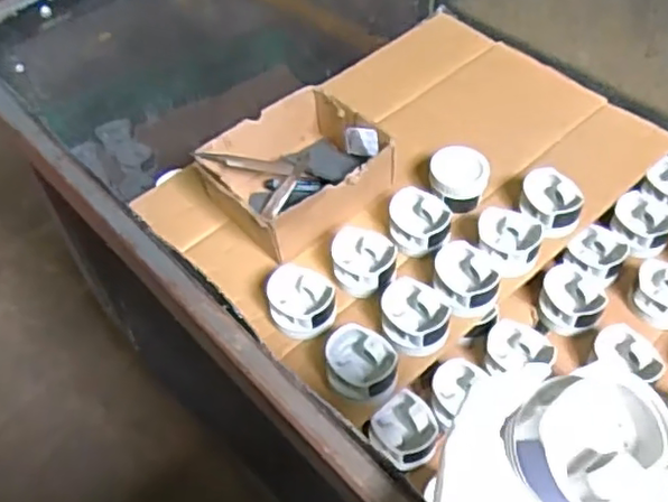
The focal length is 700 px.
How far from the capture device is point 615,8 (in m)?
0.952

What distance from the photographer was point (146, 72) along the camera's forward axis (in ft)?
2.977

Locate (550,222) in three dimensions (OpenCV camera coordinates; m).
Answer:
(0.265, -0.035, 0.851)

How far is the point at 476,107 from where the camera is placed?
3.338 ft

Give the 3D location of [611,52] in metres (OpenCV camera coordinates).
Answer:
(0.396, -0.284, 0.993)

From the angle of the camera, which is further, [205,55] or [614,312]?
[205,55]

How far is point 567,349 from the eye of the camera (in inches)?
33.26

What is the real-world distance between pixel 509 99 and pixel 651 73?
19.4 centimetres

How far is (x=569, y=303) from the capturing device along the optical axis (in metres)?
0.858

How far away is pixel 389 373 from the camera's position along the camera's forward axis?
0.738 m

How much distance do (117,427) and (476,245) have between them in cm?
68.8

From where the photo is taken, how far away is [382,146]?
0.880 metres

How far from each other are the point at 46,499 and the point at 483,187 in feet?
2.694

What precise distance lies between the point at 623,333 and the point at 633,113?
1.161 ft

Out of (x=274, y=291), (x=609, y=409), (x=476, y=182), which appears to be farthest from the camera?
(x=476, y=182)

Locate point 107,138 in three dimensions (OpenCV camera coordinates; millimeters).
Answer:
(-491, -244, 1515)

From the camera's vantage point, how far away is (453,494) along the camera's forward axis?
1.163 feet

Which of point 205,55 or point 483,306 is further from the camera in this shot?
point 205,55

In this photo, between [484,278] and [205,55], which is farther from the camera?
[205,55]

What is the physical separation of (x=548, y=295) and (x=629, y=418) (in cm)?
47.8

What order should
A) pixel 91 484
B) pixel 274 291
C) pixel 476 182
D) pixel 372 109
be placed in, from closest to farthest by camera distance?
pixel 274 291, pixel 476 182, pixel 372 109, pixel 91 484

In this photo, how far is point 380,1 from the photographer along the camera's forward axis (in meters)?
2.091

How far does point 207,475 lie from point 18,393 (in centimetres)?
35.4
